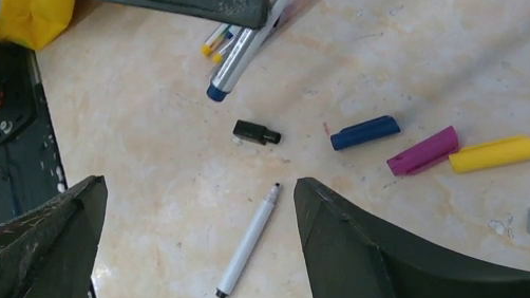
Q: How far are the pincers' tips from the blue cap at 377,128 in metres? Roughly is fine. Reply in plain English.
A: The blue cap at 377,128 is 0.15 m away.
Q: What direction, left or right, puts the gripper in line with the pen at 234,268? Reply in plain English.
A: Right!
Q: Quick one: fingertip distance to the yellow cap at 513,149 in metres? Roughly is fine. Reply in plain English.
A: 0.18 m in a straight line.
Q: distance from camera to the pen at 234,268 in metres? Roughly is fine. Reply in plain English.
A: Approximately 0.27 m.
